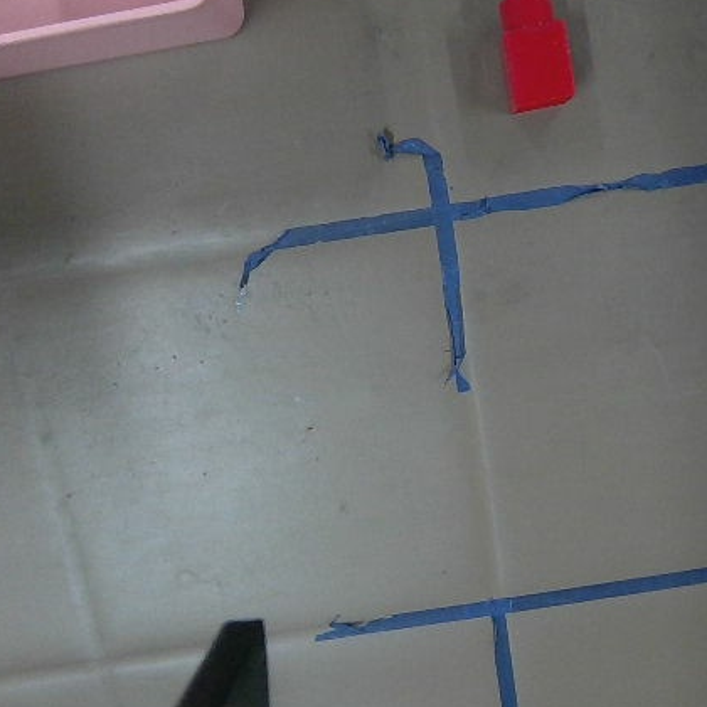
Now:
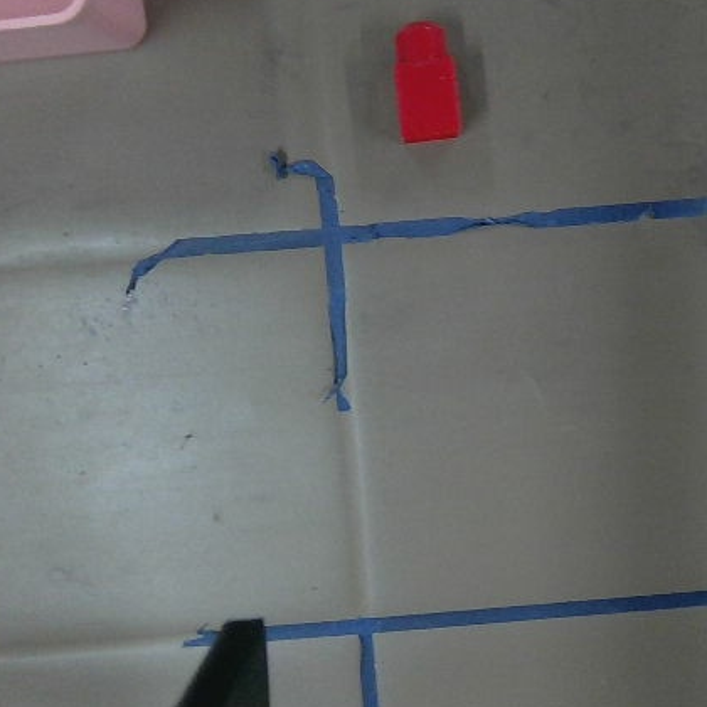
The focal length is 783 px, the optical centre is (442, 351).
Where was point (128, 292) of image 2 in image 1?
[241, 286]
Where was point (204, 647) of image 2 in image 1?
[335, 640]
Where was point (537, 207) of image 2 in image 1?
[649, 169]
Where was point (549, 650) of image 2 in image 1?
[682, 619]
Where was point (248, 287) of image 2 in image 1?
[361, 272]
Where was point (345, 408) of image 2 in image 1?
[466, 388]
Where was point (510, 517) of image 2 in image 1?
[637, 487]
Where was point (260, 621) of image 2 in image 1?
[389, 610]
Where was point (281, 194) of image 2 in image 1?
[389, 175]
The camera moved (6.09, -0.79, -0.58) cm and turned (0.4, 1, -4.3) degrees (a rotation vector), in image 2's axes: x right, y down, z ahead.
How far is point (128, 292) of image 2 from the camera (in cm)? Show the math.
Match in image 1: (241, 286)
Lens distortion: small
Corrected for the turn = (241, 286) rotated by (-0.4, -1, 4.3) degrees = (232, 276)
Parallax in x = 232 - 128 = 104 px
Pixels from centre = 232 - 442 = -210 px
Depth = (focal length * move right - pixels from centre * move ahead) / parallax = (783 * 6.09 - (-210) * (-0.58)) / 104 = (4768.47 - 121.8) / 104 = 4646.67 / 104 = 44.7 cm
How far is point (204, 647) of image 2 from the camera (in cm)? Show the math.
Match in image 1: (335, 640)
Lens distortion: small
Corrected for the turn = (335, 640) rotated by (-0.4, -1, 4.3) degrees = (299, 638)
Parallax in x = 299 - 204 = 95 px
Pixels from centre = 299 - 442 = -143 px
Depth = (focal length * move right - pixels from centre * move ahead) / parallax = (783 * 6.09 - (-143) * (-0.58)) / 95 = (4768.47 - 82.94) / 95 = 4685.53 / 95 = 49.3 cm
